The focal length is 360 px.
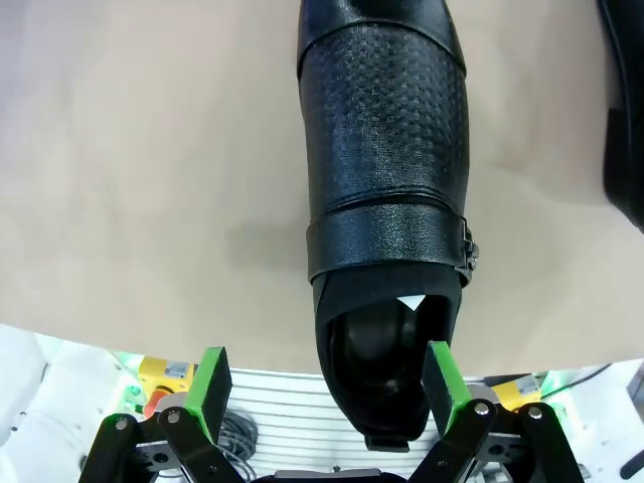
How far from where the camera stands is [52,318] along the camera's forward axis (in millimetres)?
280

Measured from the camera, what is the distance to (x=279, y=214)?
0.227 metres

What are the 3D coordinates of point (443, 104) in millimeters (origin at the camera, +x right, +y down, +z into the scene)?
(53, -63, 146)

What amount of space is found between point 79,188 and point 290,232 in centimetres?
15.7

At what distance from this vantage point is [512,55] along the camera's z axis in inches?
6.82

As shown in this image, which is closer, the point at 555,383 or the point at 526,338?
the point at 526,338

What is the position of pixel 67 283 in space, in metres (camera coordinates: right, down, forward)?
(-0.216, 0.029, 0.259)

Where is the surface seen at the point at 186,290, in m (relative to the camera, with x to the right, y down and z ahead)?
(-0.099, 0.031, 0.256)

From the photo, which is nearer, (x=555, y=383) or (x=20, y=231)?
(x=20, y=231)

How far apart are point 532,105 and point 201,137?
203mm

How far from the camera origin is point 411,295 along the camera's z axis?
0.452 ft

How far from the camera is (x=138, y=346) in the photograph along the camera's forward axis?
287mm

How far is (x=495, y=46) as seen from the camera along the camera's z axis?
172mm

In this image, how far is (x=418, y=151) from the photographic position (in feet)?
0.468

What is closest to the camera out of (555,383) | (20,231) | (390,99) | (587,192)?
(390,99)

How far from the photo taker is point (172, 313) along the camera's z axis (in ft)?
0.875

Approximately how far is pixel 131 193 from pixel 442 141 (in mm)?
195

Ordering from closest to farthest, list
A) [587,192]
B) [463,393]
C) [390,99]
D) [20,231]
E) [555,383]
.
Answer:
1. [463,393]
2. [390,99]
3. [587,192]
4. [20,231]
5. [555,383]

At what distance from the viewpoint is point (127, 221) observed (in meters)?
0.231

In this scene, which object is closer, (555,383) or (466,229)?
(466,229)

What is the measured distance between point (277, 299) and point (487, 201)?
0.157 metres

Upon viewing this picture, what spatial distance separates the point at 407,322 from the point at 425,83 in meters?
0.111

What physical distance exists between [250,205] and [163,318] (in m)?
0.124
